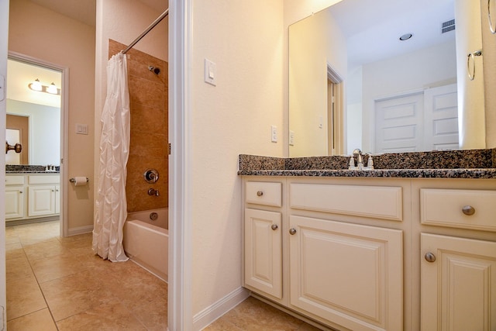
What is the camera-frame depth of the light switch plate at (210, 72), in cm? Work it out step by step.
Opposite edges: (210, 60), (210, 84)
True size across the view ≈ 12.9 cm
Size in pixels = 84 − 60 = 24 px
Focal length ≈ 220 px
Distance from the camera = focal length × true size ÷ size in pixels = 220 × 12.9 ÷ 24 = 118.2 cm
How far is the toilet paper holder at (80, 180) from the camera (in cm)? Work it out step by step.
Opposite edges: (69, 181), (89, 180)
True size across the view ≈ 24.5 cm
Size in pixels = √((89 − 69)² + (181 − 180)²) = 20 px
Distance from the camera = focal length × true size ÷ size in pixels = 220 × 24.5 ÷ 20 = 269.5 cm
